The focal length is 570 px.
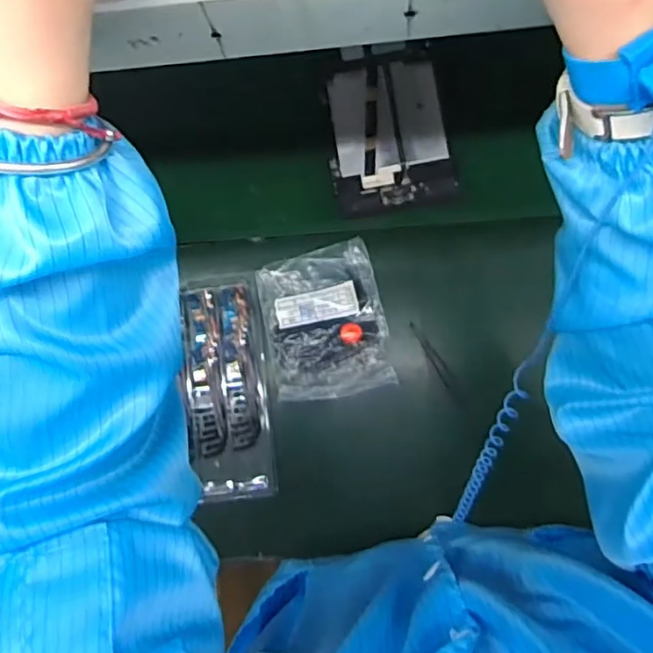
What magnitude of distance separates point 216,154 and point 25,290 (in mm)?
543

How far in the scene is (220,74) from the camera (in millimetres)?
704

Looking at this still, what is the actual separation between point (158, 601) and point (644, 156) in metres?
0.28

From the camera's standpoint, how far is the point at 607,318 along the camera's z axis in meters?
0.27

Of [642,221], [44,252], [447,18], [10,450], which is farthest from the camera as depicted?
[447,18]

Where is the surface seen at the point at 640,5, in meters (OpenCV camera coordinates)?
(0.107, -0.110, 0.194)

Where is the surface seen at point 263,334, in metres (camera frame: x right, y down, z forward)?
(-0.077, 0.010, 0.700)

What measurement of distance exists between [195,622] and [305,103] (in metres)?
0.63

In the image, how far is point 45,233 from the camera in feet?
0.64

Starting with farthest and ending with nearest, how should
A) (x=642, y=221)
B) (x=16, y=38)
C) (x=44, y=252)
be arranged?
(x=642, y=221)
(x=44, y=252)
(x=16, y=38)

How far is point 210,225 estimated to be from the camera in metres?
0.74

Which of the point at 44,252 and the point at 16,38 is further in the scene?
the point at 44,252

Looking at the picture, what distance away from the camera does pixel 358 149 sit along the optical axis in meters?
0.71

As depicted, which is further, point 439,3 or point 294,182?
point 294,182

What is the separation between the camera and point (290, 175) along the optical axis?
2.453 ft

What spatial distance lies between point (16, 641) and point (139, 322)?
5.42 inches

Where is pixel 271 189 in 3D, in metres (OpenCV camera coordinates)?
(-0.072, -0.181, 0.747)

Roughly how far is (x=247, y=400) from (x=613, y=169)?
524 mm

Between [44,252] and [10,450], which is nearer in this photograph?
[44,252]

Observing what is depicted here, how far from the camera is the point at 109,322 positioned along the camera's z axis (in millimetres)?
252

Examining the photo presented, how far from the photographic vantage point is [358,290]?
2.265 feet

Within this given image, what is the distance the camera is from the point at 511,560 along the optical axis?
0.38m

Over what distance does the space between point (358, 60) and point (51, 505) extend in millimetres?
646
